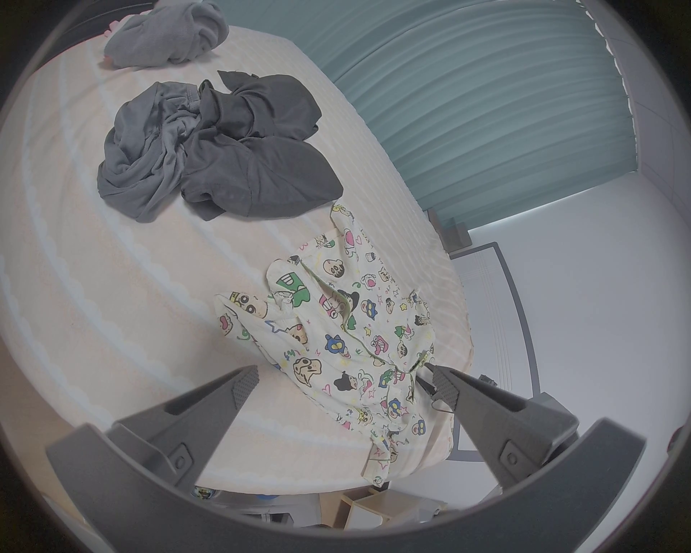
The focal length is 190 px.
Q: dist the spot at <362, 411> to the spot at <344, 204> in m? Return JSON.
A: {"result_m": 0.459}
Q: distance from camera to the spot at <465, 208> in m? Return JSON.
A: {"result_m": 1.475}
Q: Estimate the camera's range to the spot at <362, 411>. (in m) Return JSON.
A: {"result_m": 0.297}
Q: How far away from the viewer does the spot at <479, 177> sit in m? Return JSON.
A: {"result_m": 1.214}
